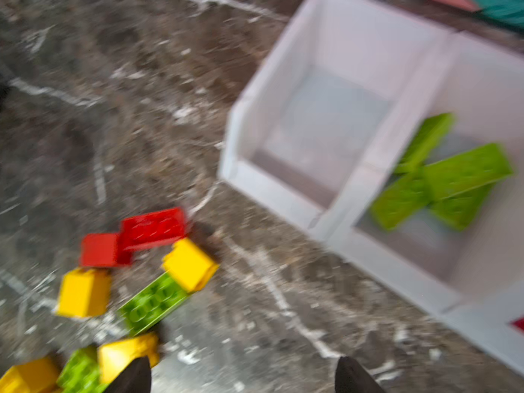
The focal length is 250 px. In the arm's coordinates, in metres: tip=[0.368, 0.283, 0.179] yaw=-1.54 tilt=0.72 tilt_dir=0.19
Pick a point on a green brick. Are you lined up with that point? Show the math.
Green brick: pixel (435, 127)
Where the gripper would land, going straight down: (264, 321)
Gap right in the picture ≈ 0.163 m
Gap up in the picture ≈ 0.164 m
Picture right, in the arm's axes = (cos(yaw), sin(yaw)) = (cos(-1.54), sin(-1.54)) = (0.031, -1.000)
Picture up, in the arm's axes = (-sin(yaw), cos(yaw)) = (1.000, 0.031)
Move = gap right × picture right + gap up × picture up = 0.163 × (0.031, -1.000) + 0.164 × (1.000, 0.031) = (0.169, -0.158) m
New position = tip + move = (0.368, 0.283) + (0.169, -0.158) = (0.537, 0.125) m
Distance to move = √(0.169² + (-0.158)²) = 0.231 m
Lined up (within 0.02 m)? 0.231 ≥ 0.02, so no
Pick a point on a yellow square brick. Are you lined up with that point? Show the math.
Yellow square brick: pixel (84, 293)
Where the gripper would land, going straight down: (264, 321)
Gap right in the picture ≈ -0.179 m
Gap up in the picture ≈ 0.024 m
Picture right, in the arm's axes = (cos(yaw), sin(yaw)) = (cos(-1.54), sin(-1.54)) = (0.031, -1.000)
Picture up, in the arm's axes = (-sin(yaw), cos(yaw)) = (1.000, 0.031)
Move = gap right × picture right + gap up × picture up = -0.179 × (0.031, -1.000) + 0.024 × (1.000, 0.031) = (0.018, 0.180) m
New position = tip + move = (0.368, 0.283) + (0.018, 0.180) = (0.386, 0.463) m
Distance to move = √(0.018² + 0.180²) = 0.181 m
Lined up (within 0.02 m)? 0.181 ≥ 0.02, so no
